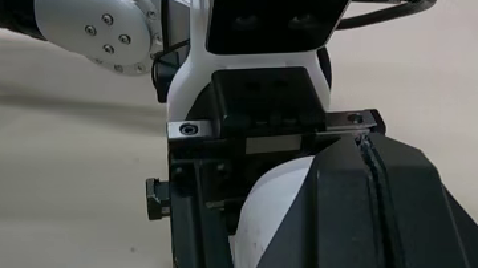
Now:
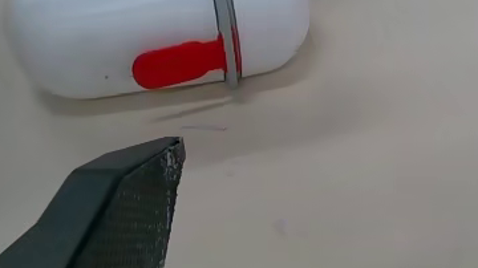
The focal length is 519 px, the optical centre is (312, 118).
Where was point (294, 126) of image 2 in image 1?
out of view
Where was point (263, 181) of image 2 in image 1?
out of view
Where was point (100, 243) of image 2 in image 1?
on the gripper
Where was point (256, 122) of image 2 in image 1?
out of view
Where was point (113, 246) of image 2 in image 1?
on the gripper
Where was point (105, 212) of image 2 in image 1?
on the gripper
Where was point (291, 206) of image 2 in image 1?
out of view
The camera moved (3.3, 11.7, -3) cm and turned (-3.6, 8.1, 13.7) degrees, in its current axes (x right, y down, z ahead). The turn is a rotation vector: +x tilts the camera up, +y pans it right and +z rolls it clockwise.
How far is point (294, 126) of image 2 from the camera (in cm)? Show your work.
Match in image 1: out of view, so can't triangulate
Estimated depth ≈ 19.7 cm
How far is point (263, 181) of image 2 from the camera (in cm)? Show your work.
Match in image 1: out of view, so can't triangulate
Estimated depth ≈ 17.2 cm
